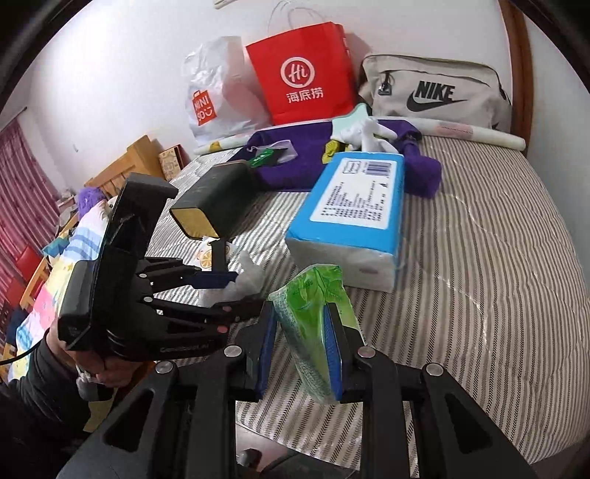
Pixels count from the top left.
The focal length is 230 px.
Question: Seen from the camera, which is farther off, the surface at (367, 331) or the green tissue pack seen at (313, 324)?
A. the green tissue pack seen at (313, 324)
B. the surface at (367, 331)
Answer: B

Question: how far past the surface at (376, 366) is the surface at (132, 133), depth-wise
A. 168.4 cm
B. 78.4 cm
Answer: B

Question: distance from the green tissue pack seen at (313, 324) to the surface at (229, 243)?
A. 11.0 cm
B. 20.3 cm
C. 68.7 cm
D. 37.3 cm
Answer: B

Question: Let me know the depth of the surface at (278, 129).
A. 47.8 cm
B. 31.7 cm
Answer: A

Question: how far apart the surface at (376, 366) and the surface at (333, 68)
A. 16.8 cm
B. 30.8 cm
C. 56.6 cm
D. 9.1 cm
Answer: C

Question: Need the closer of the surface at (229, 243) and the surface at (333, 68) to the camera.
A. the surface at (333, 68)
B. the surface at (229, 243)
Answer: B

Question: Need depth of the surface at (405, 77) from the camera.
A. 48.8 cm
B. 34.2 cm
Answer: B

